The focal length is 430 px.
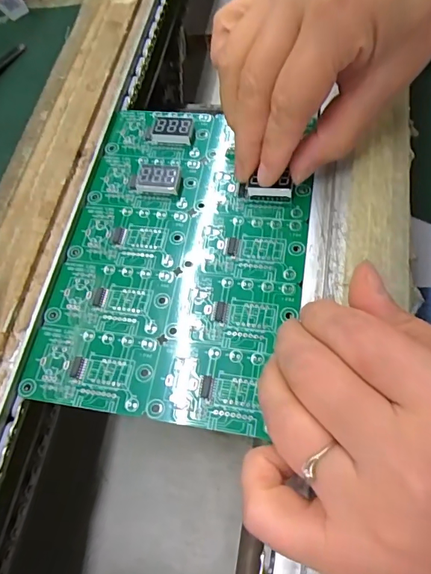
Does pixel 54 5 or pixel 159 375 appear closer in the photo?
pixel 159 375

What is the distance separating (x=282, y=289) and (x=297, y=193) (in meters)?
0.058

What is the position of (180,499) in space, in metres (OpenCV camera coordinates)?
(-0.023, 0.137, 0.281)

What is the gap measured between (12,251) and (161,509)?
18.5 centimetres

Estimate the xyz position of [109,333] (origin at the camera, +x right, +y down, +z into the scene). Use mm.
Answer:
(-51, 22, 211)

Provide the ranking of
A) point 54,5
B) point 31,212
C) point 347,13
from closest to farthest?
point 347,13
point 31,212
point 54,5

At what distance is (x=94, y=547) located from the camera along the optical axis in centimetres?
27.5

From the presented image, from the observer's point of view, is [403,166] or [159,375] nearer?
[159,375]

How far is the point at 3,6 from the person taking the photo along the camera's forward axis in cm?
32.4

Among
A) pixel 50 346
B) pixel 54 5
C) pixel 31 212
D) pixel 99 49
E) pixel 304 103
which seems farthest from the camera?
pixel 54 5

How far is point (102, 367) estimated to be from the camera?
204mm

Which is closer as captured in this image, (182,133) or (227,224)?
(227,224)

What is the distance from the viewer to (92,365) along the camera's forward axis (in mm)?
205

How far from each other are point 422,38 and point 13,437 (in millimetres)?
253

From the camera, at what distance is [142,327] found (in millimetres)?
211

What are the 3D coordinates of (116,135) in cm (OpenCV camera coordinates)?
(-6.2, -9.5, 27.0)

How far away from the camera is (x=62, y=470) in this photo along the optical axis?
291mm

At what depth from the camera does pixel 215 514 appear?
27.1 cm

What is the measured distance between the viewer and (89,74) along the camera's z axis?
0.927 ft

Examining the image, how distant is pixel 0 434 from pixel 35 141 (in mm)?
165

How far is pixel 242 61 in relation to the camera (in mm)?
200

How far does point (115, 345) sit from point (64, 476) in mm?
139

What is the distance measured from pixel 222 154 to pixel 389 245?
0.108 m
